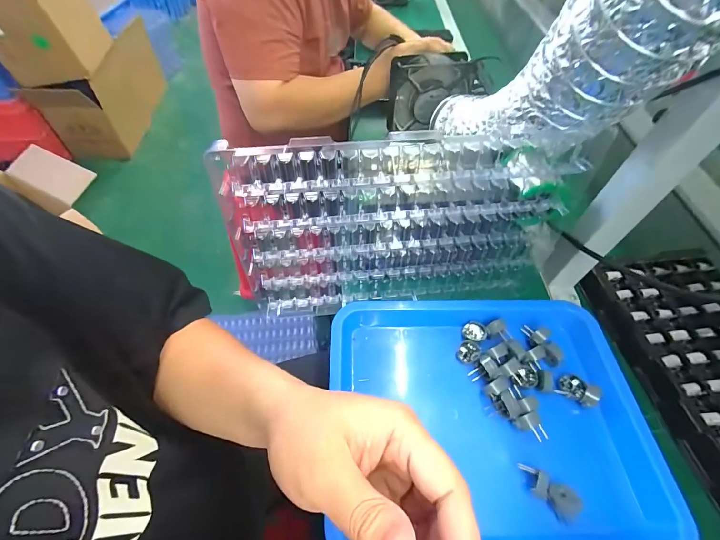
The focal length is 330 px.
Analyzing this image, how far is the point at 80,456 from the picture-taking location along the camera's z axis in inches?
7.67

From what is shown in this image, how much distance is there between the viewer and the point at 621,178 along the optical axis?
1.163ft

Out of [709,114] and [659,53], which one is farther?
[709,114]

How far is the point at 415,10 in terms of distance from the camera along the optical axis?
120.7 cm

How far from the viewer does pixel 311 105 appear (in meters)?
0.656

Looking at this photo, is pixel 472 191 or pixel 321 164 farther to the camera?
pixel 472 191

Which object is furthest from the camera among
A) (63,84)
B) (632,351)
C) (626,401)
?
(63,84)

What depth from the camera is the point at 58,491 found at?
181 millimetres

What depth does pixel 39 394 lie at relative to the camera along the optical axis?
0.585 ft

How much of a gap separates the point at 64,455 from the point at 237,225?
0.219 meters

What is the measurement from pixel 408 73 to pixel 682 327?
0.571 m

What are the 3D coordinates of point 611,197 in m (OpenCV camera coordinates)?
(0.283, -0.082, 0.369)

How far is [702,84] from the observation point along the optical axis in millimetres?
277

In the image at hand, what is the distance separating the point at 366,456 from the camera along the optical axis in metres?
0.173

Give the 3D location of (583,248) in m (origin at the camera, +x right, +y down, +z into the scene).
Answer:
(0.283, -0.027, 0.414)

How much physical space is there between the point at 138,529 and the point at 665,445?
0.533 m

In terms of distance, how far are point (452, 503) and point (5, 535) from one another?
20.9cm

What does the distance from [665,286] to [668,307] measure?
3.7 cm

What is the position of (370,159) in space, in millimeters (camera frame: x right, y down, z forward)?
(9, -102, 302)

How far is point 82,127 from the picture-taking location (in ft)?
5.284

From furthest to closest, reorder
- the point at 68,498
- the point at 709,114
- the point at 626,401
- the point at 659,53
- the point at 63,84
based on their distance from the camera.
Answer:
the point at 63,84 > the point at 626,401 > the point at 709,114 > the point at 659,53 > the point at 68,498

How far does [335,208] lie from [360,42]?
929mm

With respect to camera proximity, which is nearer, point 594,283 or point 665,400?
point 665,400
